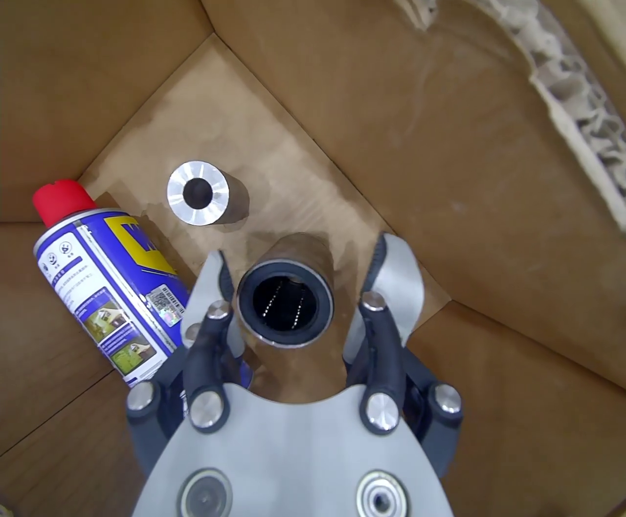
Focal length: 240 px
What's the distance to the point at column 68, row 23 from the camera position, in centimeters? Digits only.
10
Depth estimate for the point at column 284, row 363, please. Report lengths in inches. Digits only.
8
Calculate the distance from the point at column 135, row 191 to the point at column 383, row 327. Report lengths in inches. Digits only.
8
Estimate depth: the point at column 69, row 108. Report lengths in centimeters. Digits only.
14
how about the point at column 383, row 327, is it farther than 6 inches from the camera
no
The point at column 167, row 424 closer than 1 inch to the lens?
no
